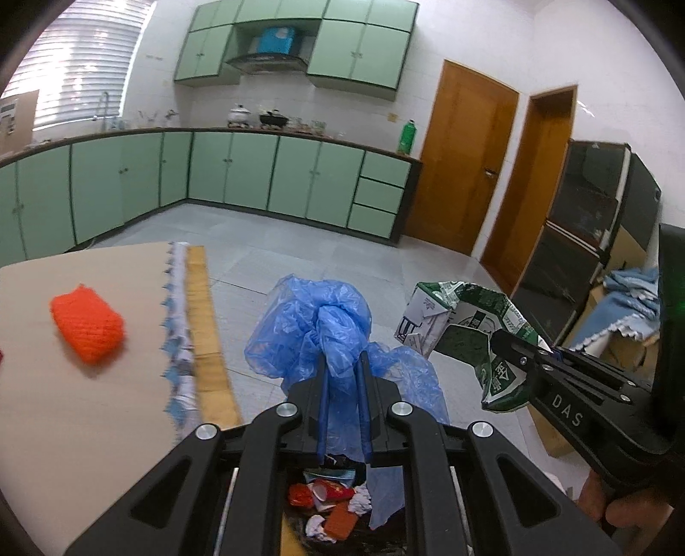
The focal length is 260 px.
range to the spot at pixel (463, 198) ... 2.36 m.
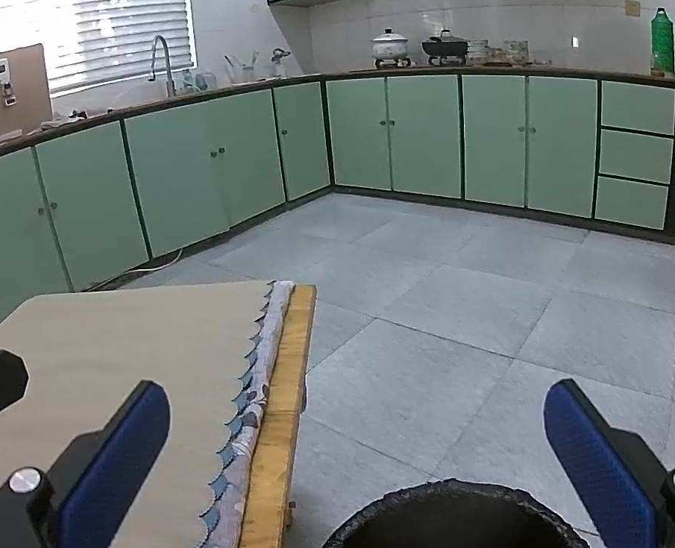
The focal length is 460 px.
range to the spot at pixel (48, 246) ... 1.64 m.
